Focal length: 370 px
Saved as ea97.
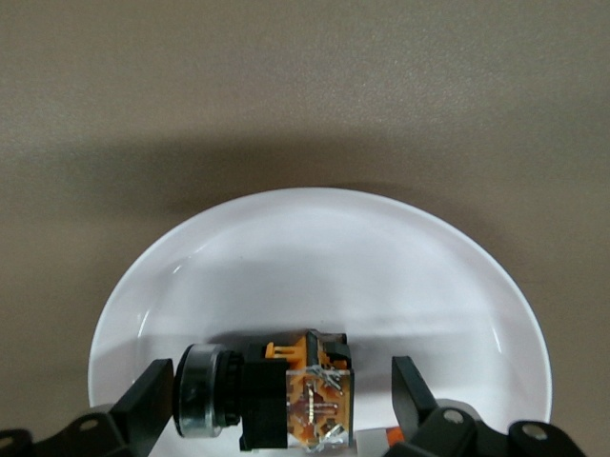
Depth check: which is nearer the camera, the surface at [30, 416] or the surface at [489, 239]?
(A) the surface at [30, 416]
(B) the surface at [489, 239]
B
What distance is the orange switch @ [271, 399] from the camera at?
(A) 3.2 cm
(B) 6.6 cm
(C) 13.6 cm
C
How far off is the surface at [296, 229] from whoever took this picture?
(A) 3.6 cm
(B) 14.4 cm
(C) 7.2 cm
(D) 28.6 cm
B
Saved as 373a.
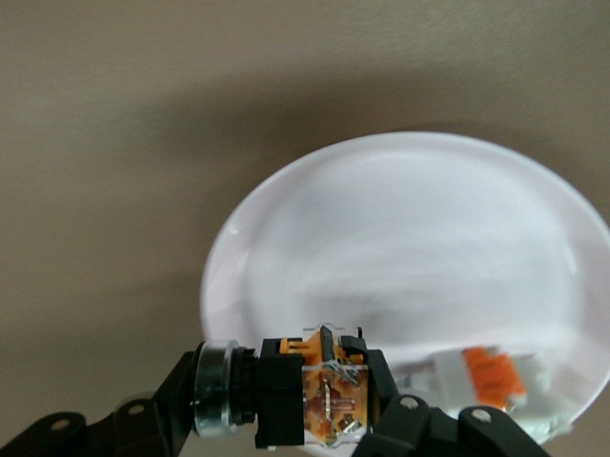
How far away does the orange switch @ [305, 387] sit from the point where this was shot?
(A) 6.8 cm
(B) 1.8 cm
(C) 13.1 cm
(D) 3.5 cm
C
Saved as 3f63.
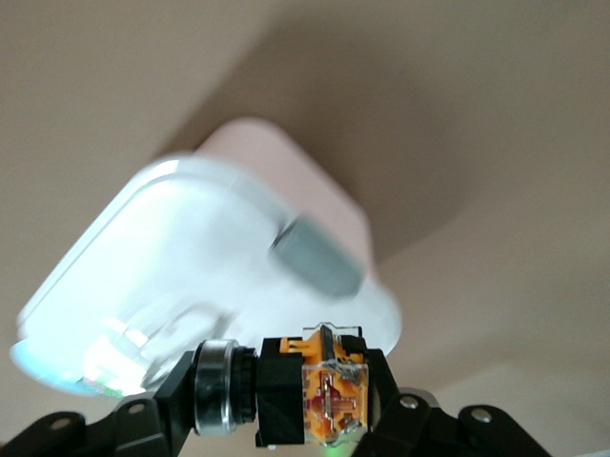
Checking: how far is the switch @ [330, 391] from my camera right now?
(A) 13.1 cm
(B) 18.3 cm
A
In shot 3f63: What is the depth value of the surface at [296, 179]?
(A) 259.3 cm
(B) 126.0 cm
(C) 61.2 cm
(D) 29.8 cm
D
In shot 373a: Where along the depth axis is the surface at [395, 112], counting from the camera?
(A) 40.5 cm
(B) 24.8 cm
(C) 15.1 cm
C
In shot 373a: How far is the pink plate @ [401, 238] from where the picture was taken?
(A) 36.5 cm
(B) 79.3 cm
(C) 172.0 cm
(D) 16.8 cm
D
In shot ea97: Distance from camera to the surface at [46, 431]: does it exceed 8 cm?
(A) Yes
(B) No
A
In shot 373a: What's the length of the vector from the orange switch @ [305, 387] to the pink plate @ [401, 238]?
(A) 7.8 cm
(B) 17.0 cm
A
